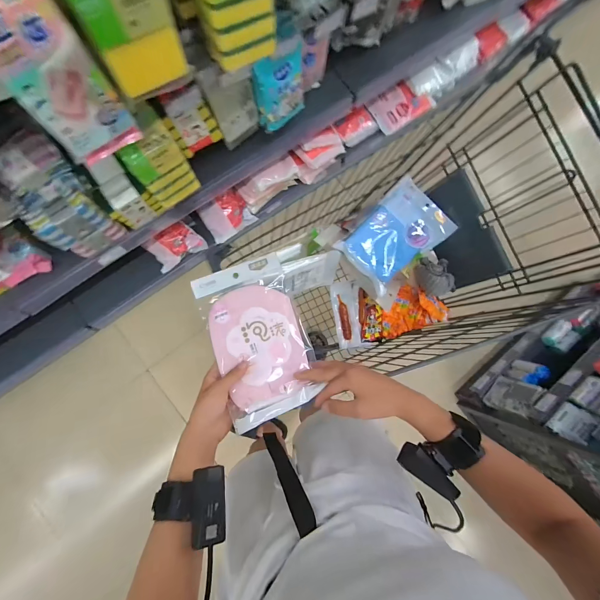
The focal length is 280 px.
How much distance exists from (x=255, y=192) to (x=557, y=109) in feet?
2.691

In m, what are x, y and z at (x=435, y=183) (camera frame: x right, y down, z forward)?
(0.344, -0.294, 0.712)

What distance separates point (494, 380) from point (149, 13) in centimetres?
144.0

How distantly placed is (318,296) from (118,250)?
593mm

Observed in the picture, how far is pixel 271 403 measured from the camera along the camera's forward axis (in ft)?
1.281

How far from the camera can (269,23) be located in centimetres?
49.3

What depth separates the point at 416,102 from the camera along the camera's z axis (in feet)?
3.839

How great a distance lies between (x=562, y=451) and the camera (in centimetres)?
88.2

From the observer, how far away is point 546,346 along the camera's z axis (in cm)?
120.5

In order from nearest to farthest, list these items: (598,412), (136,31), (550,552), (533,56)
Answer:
(550,552), (136,31), (533,56), (598,412)

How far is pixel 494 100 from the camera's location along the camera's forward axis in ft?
1.848

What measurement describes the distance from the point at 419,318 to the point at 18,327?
1.121 metres

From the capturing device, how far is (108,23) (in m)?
0.376

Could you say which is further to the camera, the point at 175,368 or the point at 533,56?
the point at 175,368

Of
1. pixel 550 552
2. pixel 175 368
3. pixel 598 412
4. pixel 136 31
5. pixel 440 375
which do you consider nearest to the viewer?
pixel 550 552

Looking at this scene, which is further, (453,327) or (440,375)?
(440,375)

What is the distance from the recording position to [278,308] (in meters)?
0.431

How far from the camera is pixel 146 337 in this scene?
120.7cm

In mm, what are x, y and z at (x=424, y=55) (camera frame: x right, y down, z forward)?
(471, -927, 1067)

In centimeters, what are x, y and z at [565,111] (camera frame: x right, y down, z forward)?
(46.0, -32.7, 48.8)

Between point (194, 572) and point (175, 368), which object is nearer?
point (194, 572)

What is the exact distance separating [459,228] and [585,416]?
718mm

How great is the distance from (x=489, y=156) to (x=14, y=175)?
40.31 inches
